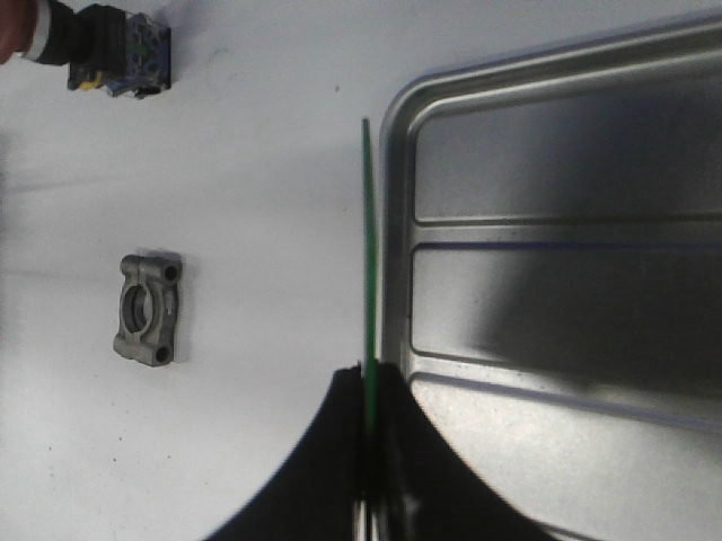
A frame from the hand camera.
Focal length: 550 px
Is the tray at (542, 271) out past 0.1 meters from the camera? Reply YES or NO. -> YES
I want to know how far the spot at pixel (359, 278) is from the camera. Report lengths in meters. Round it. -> 0.21 meters
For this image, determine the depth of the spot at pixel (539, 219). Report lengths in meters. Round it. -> 0.17 meters
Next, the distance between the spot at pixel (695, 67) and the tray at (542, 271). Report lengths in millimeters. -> 65 millimeters
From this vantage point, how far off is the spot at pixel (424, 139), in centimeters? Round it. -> 19 centimeters
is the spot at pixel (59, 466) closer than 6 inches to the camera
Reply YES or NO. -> NO
